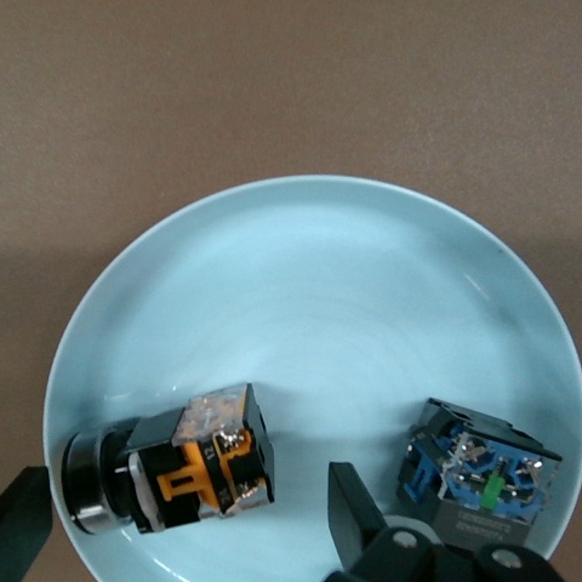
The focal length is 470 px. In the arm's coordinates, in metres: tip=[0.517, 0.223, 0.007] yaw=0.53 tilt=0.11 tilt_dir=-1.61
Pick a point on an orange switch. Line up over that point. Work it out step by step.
Orange switch: pixel (175, 475)
Spot straight below the gripper: (192, 474)
Gap right in the picture ≈ -0.003 m
Gap up in the picture ≈ 0.010 m
Picture right, in the arm's axes = (cos(yaw), sin(yaw)) = (cos(0.53), sin(0.53)) = (0.863, 0.506)
Picture up, in the arm's axes = (-sin(yaw), cos(yaw)) = (-0.506, 0.863)
Move = gap right × picture right + gap up × picture up = -0.003 × (0.863, 0.506) + 0.010 × (-0.506, 0.863) = (-0.008, 0.007) m
New position = tip + move = (0.517, 0.223) + (-0.008, 0.007) = (0.509, 0.230) m
Length of the move = √((-0.008)² + 0.007²) = 0.011 m
Lined up already (within 0.02 m)? 0.011 < 0.02, so yes
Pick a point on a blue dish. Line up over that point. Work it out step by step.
Blue dish: pixel (315, 241)
Spot straight below the gripper: (192, 474)
Gap right in the picture ≈ 0.044 m
Gap up in the picture ≈ 0.080 m
Picture right, in the arm's axes = (cos(yaw), sin(yaw)) = (cos(0.53), sin(0.53)) = (0.863, 0.506)
Picture up, in the arm's axes = (-sin(yaw), cos(yaw)) = (-0.506, 0.863)
Move = gap right × picture right + gap up × picture up = 0.044 × (0.863, 0.506) + 0.080 × (-0.506, 0.863) = (-0.003, 0.091) m
New position = tip + move = (0.517, 0.223) + (-0.003, 0.091) = (0.514, 0.314) m
Length of the move = √((-0.003)² + 0.091²) = 0.091 m
Lined up already (within 0.02 m)? 0.091 ≥ 0.02, so no
